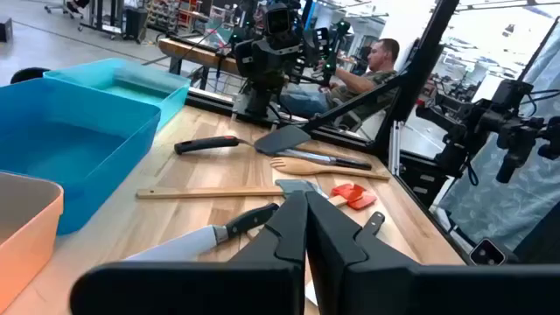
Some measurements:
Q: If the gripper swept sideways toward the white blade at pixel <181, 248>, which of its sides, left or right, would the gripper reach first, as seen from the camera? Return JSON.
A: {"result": "right"}
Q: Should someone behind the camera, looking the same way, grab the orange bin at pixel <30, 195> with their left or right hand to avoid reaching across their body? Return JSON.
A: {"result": "left"}
